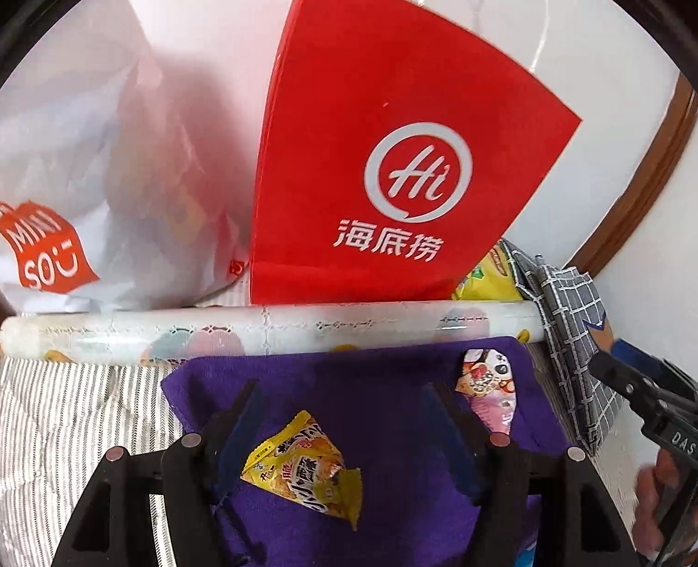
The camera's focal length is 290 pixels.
Determine the distance from the long printed roll at x=278, y=331 to the purple cloth at x=379, y=396.
Answer: 98 mm
Determine the distance from the yellow snack packet at x=305, y=465 to the red paper bag at x=388, y=183.
Answer: 191 mm
Determine the distance from the spot at pixel x=208, y=348 to the spot at pixel x=564, y=178.
Answer: 531 mm
Determine the distance from the spot at pixel x=377, y=399 to the spot at pixel x=279, y=308.
Answer: 107 mm
Determine the distance from the spot at pixel x=512, y=269 to the spot at pixel x=349, y=317.
Answer: 309 mm
Would you say the yellow snack packet at x=305, y=465 sits under 63 mm away from the camera? Yes or no?
Answer: No
